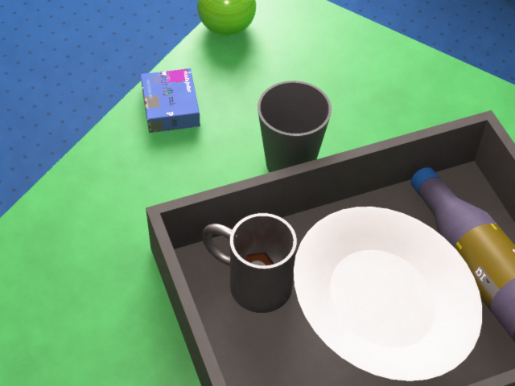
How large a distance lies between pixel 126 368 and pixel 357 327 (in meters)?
0.233

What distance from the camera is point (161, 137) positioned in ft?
3.712

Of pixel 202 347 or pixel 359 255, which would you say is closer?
pixel 202 347

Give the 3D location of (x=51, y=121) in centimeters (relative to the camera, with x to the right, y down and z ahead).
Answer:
(-42.8, -14.9, 198.9)

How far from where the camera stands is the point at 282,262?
0.925 metres

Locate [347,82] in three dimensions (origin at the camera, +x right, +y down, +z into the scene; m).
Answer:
(0.112, -0.138, 1.192)

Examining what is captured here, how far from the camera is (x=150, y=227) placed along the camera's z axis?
3.216 ft

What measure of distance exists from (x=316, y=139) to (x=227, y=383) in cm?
27.8

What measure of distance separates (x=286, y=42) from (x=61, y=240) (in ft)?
1.308

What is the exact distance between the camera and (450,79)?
3.934 ft

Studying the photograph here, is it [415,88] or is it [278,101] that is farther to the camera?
[415,88]

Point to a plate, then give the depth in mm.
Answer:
[388, 293], 940 mm

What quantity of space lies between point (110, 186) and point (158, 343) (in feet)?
0.691

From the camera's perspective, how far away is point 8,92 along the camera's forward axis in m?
2.035

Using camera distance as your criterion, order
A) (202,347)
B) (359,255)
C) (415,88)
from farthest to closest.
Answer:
1. (415,88)
2. (359,255)
3. (202,347)

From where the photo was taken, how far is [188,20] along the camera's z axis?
2179 mm

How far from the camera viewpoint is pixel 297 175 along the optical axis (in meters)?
1.010

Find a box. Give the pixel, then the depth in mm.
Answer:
(170, 100), 1133 mm

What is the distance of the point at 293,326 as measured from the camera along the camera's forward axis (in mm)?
980
